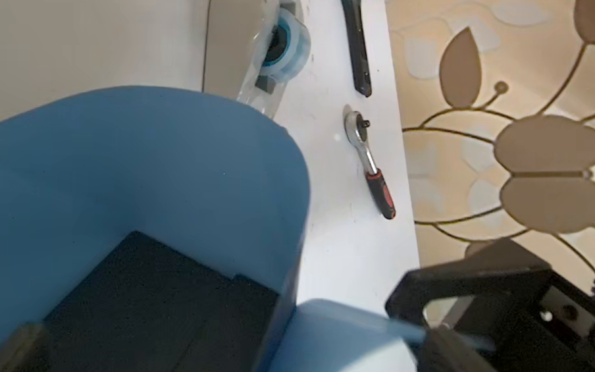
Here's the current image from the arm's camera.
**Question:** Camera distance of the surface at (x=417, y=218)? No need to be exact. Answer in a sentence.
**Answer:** The distance between the lens and the surface at (x=417, y=218) is 76 cm.

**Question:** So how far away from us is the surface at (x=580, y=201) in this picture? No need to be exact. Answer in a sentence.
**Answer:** From where the picture was taken, the surface at (x=580, y=201) is about 65 cm away.

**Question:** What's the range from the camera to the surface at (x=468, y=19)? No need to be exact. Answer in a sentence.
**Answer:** The camera sees the surface at (x=468, y=19) at a depth of 65 cm.

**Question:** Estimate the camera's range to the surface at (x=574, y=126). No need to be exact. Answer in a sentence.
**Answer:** Measured from the camera, the surface at (x=574, y=126) is 63 cm away.

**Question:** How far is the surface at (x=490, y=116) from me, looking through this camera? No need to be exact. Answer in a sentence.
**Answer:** In camera coordinates, the surface at (x=490, y=116) has a depth of 67 cm.

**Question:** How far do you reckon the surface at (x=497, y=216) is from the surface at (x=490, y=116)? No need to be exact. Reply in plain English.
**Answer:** Straight-line distance, the surface at (x=497, y=216) to the surface at (x=490, y=116): 14 cm.

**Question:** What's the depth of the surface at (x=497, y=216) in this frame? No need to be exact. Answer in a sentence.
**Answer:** Measured from the camera, the surface at (x=497, y=216) is 70 cm away.

